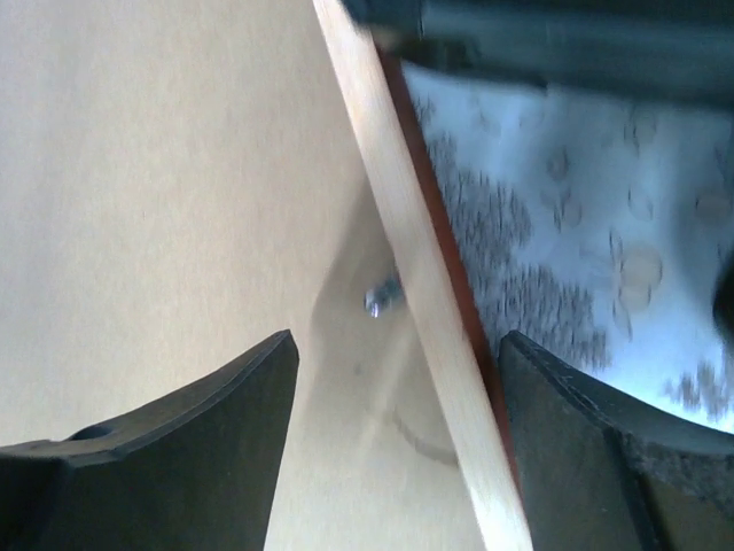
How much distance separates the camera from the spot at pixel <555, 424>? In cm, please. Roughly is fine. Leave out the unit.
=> 9
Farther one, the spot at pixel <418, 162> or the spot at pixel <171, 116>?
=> spot at pixel <171, 116>
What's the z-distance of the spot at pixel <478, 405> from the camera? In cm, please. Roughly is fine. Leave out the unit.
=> 15
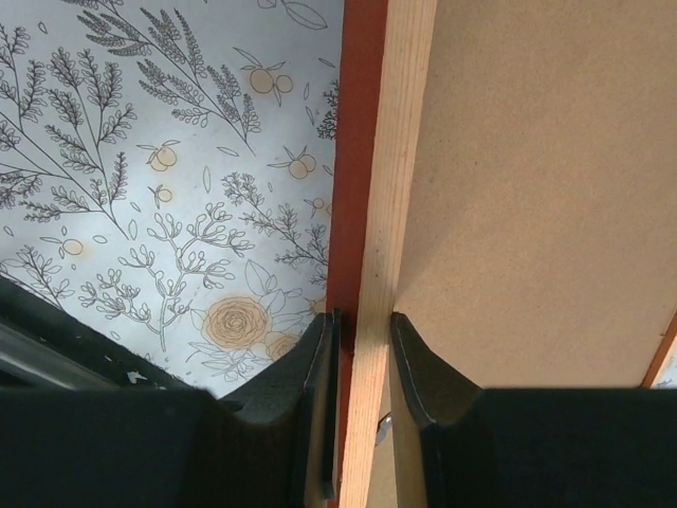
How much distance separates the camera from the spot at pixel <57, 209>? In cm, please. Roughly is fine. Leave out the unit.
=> 23
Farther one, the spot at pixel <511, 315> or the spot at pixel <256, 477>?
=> spot at pixel <511, 315>
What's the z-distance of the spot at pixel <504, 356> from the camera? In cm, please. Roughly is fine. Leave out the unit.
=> 21
